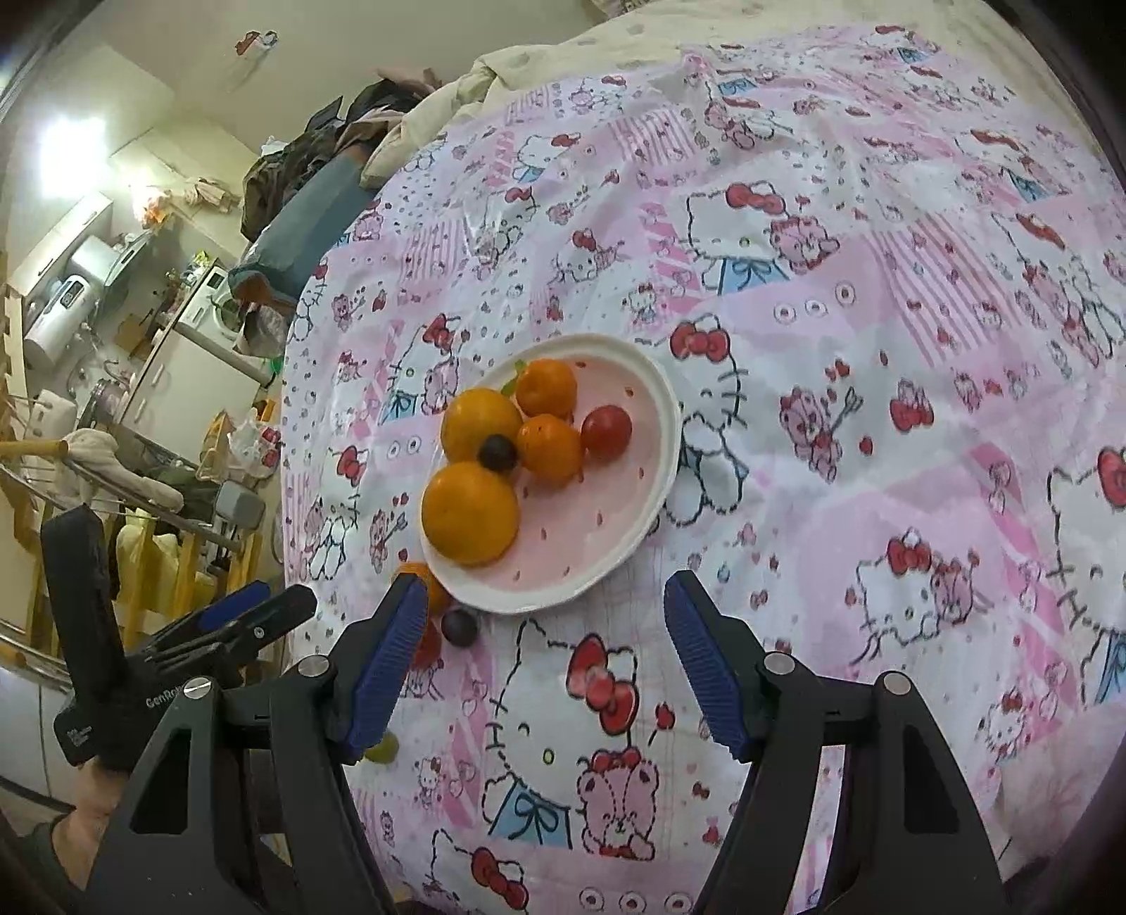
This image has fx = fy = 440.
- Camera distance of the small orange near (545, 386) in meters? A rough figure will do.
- The depth is 0.29 meters.
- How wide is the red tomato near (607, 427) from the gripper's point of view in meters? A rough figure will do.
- I'd estimate 0.03 meters.
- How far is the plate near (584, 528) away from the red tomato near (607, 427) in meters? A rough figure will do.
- My estimate is 0.06 meters.
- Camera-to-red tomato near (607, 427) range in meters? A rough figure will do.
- The red tomato near (607, 427) sits about 0.26 meters away.
